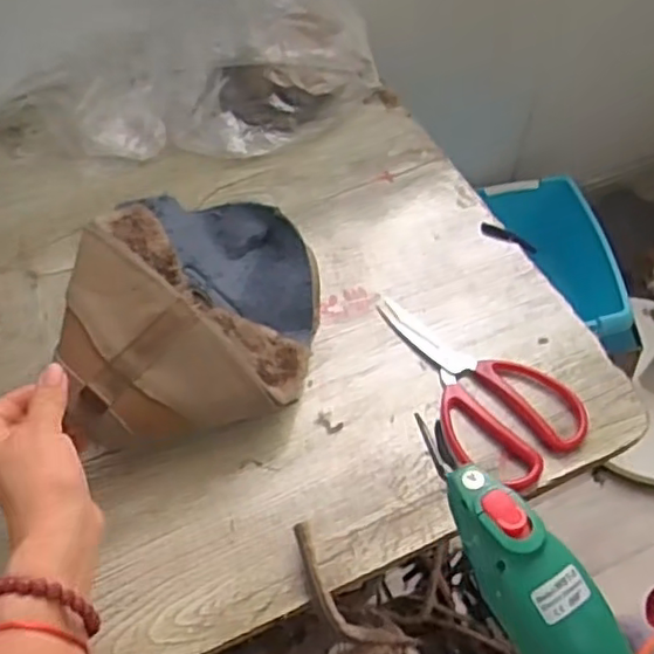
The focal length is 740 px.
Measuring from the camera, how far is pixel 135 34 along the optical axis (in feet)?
2.649

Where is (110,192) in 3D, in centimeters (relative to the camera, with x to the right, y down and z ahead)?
(-20.7, -12.9, 71.6)

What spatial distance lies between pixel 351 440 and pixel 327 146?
0.347 m

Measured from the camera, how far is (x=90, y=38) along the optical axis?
0.804 metres

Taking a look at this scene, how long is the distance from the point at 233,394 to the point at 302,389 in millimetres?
81

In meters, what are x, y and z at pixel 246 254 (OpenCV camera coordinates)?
(-0.071, -0.064, 0.656)

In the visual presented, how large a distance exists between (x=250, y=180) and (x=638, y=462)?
0.773 meters

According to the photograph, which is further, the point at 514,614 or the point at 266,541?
the point at 266,541

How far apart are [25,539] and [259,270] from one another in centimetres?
31.5

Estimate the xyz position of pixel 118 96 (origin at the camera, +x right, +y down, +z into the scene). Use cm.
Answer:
(-21.2, -23.4, 76.3)

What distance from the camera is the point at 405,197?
730mm

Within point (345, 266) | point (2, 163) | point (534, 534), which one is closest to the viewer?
point (534, 534)

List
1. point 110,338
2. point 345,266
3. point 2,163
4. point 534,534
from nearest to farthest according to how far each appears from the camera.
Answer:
point 534,534
point 110,338
point 345,266
point 2,163

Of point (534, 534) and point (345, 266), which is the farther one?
point (345, 266)

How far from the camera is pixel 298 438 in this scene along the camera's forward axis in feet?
1.853

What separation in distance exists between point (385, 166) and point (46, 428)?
1.525 feet

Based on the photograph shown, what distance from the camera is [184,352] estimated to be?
510 mm

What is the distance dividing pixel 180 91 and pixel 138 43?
0.098 m

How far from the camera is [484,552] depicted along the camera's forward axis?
333 millimetres

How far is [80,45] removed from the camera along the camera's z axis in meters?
0.803

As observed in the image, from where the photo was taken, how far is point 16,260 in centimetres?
66.5

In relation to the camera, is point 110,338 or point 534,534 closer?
point 534,534

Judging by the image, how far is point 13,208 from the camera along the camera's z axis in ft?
2.301
